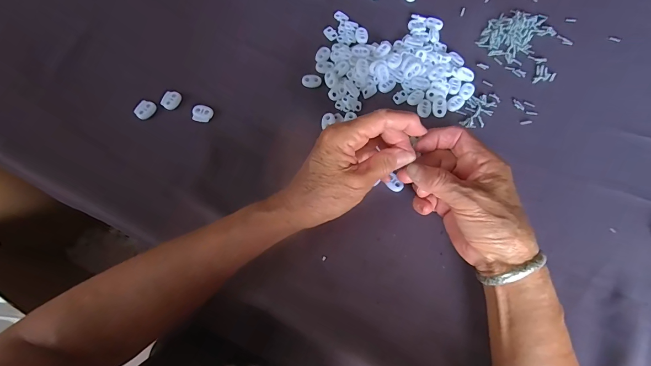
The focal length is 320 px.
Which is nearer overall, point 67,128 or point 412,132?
point 412,132

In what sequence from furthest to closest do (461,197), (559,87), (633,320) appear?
(559,87)
(633,320)
(461,197)

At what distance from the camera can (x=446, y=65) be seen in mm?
381

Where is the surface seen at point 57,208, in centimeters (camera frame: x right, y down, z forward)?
(-56.7, 5.3, 67.4)

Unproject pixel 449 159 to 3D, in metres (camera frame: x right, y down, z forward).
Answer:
(0.114, -0.022, 0.294)

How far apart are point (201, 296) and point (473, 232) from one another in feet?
0.76

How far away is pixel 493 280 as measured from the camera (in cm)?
25.6

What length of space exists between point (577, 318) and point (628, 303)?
53mm

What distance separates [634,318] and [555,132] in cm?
20.0

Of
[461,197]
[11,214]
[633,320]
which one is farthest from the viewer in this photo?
[11,214]

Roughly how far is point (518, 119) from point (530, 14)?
162 mm

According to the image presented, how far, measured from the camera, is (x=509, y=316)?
0.835 ft

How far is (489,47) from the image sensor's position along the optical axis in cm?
40.0

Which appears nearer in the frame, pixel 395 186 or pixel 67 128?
pixel 395 186

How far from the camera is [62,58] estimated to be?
391mm

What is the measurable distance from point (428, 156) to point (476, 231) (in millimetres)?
80

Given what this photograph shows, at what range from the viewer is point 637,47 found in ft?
1.33

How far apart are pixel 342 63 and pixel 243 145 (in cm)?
15.0

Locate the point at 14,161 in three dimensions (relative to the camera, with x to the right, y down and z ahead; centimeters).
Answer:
(-36.0, -2.5, 36.9)

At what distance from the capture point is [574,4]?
16.93 inches

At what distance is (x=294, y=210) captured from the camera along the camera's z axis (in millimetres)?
261

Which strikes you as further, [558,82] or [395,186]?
[558,82]

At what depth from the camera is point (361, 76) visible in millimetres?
371
